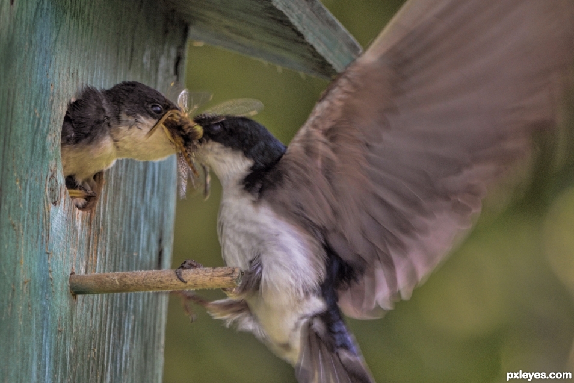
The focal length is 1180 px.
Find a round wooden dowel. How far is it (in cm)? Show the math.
Location: (155, 280)
Edge pixels: (70, 284), (242, 276)
Apparent size = √((242 - 70)² + (284 - 276)²) = 172 px
Physical size ≈ 4.8 cm
Distance from the camera = focal length · physical size / apparent size = 1180 · 4.8 / 172 = 32.9 cm
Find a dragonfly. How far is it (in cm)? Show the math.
Location: (194, 132)
Edge pixels: (178, 193), (211, 94)
Apparent size = √((211 - 178)² + (193 - 94)²) = 104 px
Physical size ≈ 3.6 cm
Distance from the camera = focal length · physical size / apparent size = 1180 · 3.6 / 104 = 40.8 cm
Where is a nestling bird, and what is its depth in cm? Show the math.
Location: (111, 133)
Edge pixels: (64, 171), (160, 93)
Apparent size = √((160 - 64)² + (171 - 93)²) = 124 px
Physical size ≈ 4.1 cm
Distance from the camera = focal length · physical size / apparent size = 1180 · 4.1 / 124 = 39.0 cm
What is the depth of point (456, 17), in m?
0.318
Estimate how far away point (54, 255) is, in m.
0.334
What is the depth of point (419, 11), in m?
0.320
